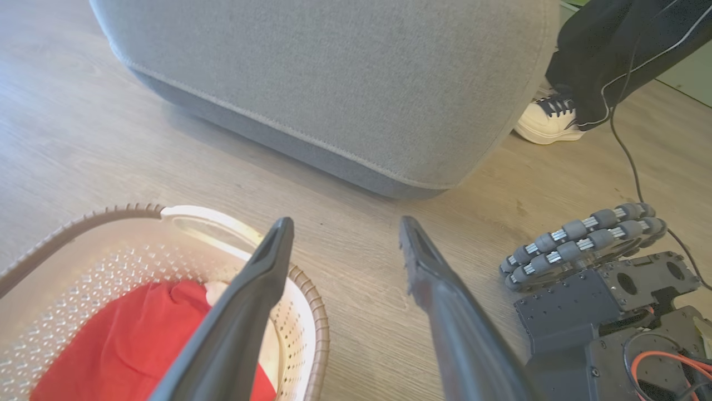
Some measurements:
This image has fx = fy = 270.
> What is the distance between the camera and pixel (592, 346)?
10.5in
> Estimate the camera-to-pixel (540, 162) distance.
27.1in
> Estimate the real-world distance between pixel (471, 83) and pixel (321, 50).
5.9in
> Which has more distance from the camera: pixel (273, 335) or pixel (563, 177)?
pixel (563, 177)
